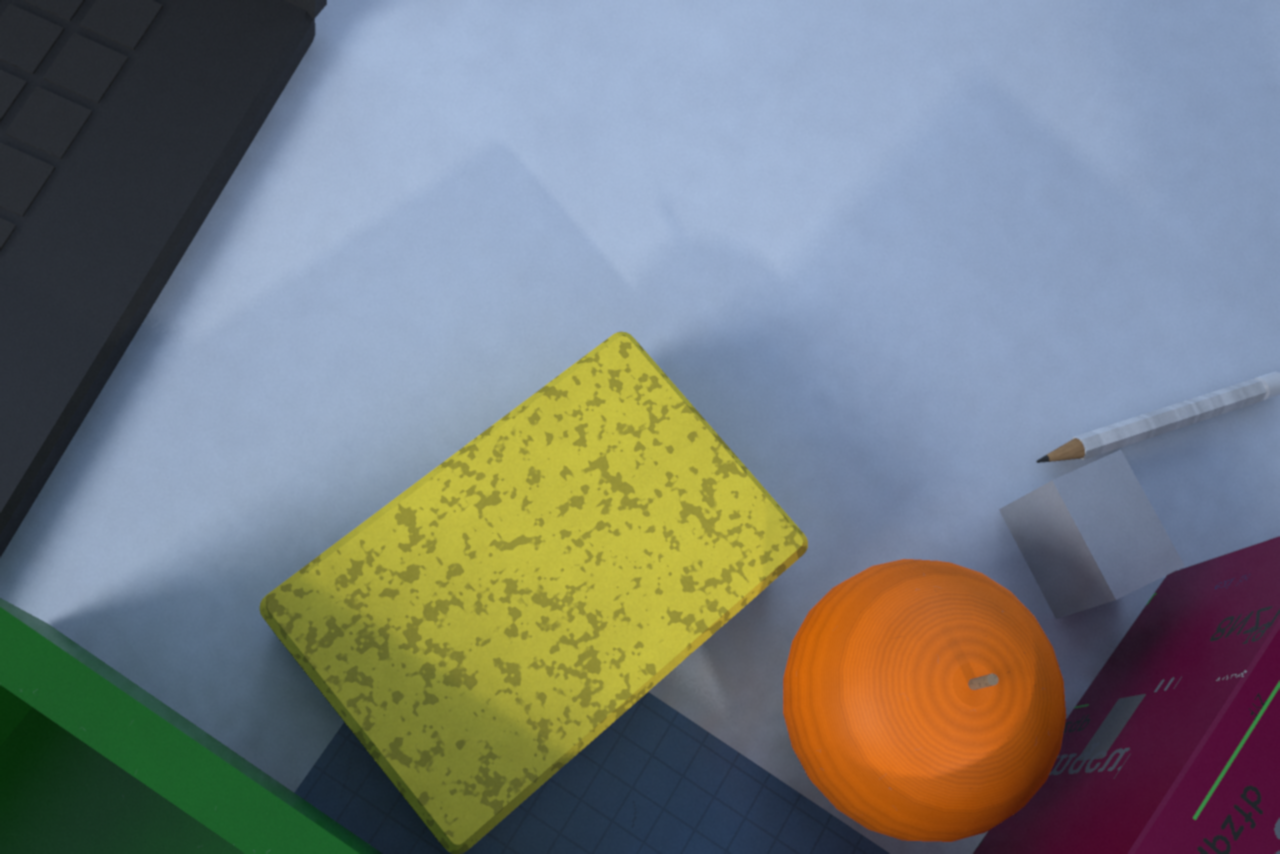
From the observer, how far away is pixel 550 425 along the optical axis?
0.312 meters

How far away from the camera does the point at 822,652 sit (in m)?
0.296

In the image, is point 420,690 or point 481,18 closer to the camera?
point 420,690

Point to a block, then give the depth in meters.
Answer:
[1091,536], 0.331 meters

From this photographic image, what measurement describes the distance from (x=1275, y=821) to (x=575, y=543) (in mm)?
165

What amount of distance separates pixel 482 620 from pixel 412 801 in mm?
43

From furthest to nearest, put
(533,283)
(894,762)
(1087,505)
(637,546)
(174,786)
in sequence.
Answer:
(533,283) > (1087,505) > (637,546) > (894,762) > (174,786)

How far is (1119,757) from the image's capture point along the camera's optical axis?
0.301 meters

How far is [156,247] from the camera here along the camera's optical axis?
33.4cm

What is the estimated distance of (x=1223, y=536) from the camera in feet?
1.227

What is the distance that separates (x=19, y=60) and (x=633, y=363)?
0.614ft

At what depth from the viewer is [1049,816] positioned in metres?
0.309

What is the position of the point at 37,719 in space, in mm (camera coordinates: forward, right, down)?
(303, -144, 70)

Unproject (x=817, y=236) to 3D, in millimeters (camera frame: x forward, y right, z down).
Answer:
(382, 54, -57)

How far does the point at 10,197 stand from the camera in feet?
1.084

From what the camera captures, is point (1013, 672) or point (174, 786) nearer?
point (174, 786)

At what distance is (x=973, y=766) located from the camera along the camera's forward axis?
0.920 ft

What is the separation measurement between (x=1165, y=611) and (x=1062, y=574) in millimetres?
30
